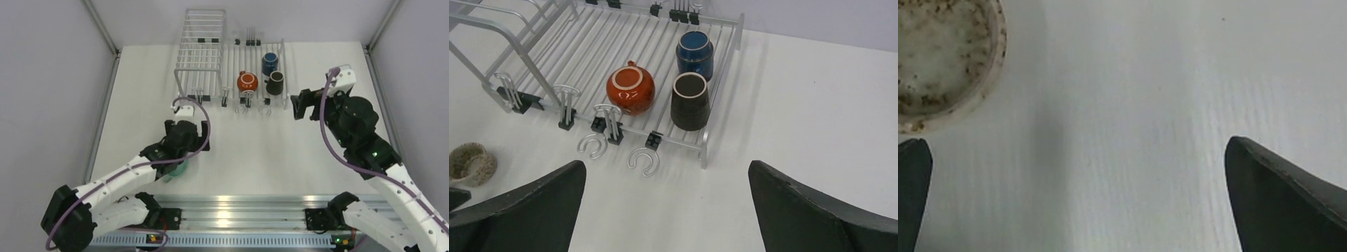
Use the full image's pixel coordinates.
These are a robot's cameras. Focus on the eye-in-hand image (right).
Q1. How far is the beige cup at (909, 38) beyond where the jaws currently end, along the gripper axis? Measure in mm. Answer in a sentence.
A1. That'd be 80 mm.

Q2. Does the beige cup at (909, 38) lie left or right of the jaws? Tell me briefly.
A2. Looks like left.

